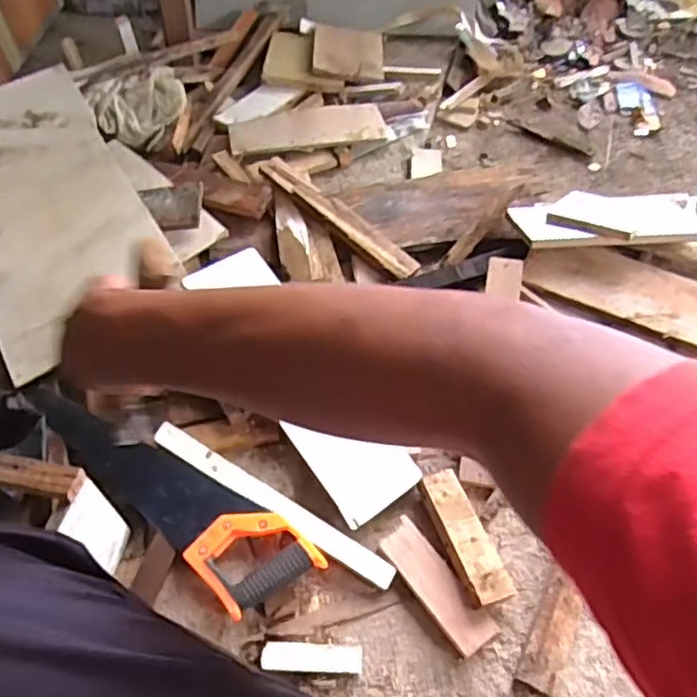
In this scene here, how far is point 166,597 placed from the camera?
0.768 metres

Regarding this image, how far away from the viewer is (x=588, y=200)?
1.090 m

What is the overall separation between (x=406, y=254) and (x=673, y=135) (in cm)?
62.8

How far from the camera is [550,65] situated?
55.99 inches

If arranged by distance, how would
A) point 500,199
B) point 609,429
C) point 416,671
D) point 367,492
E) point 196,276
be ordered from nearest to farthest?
point 609,429, point 416,671, point 367,492, point 196,276, point 500,199

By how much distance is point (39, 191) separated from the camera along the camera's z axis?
3.361 ft

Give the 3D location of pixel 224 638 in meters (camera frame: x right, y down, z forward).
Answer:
(-0.141, 0.330, 0.752)

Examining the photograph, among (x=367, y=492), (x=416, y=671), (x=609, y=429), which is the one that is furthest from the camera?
(x=367, y=492)

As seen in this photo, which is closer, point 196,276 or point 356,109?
point 196,276

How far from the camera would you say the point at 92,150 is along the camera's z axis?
1050 millimetres

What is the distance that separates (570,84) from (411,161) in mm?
439

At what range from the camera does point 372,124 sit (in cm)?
122.3

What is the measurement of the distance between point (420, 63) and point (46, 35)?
84.4 centimetres

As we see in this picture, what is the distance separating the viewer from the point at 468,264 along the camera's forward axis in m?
1.037

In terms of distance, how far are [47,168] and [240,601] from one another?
0.731 metres

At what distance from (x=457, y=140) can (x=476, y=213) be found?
25.5 centimetres

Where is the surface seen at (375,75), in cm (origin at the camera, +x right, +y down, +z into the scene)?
(5.4, -54.4, 131.5)

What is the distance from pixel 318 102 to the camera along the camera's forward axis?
1.293m

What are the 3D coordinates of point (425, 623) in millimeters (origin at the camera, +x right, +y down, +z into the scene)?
(90, 323, 776)

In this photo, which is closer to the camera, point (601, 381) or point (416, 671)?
point (601, 381)

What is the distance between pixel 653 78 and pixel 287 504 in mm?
1166

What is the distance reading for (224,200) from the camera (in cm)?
104.6

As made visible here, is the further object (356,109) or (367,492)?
(356,109)
